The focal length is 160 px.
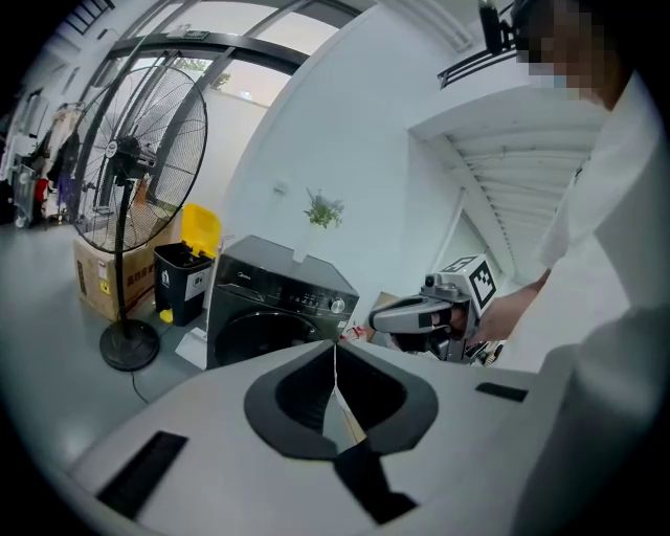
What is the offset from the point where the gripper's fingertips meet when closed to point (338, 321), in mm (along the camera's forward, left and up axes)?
(584, -9, -199)

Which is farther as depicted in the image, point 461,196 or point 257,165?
point 461,196

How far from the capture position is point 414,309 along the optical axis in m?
0.186

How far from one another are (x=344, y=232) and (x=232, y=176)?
1.007 meters

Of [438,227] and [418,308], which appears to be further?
[438,227]

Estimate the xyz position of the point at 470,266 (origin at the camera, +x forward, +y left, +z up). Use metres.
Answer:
(0.184, -0.193, 0.000)

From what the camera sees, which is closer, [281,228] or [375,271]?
[281,228]

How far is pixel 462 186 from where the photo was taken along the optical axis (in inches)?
63.91

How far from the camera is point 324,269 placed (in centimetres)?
88.1

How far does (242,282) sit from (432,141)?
206.2cm

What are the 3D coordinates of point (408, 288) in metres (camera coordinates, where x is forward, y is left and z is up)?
(1.831, -0.909, -0.272)

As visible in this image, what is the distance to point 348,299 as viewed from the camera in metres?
0.671

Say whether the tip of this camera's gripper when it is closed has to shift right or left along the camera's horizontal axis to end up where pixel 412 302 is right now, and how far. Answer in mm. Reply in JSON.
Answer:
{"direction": "right", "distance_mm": 116}

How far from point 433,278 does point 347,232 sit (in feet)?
3.897

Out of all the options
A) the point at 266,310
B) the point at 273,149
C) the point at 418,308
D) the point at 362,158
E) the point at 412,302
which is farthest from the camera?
the point at 362,158

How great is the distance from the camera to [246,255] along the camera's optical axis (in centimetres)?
56.4

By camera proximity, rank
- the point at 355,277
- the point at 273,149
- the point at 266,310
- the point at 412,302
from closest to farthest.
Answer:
the point at 412,302
the point at 266,310
the point at 273,149
the point at 355,277

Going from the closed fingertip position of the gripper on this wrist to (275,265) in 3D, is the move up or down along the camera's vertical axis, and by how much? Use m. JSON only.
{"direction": "up", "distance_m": 0.057}

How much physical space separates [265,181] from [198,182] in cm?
65.2

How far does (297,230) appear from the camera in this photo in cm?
124.2

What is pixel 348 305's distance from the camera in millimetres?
679

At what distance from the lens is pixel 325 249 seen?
4.457 ft

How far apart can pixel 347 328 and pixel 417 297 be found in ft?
4.188

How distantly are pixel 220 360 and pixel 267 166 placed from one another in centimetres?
129.1

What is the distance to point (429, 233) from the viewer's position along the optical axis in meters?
1.686

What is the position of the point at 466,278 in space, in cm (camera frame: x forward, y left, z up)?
(17.2, -17.2, -1.7)

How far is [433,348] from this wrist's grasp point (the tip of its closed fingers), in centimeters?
18.1
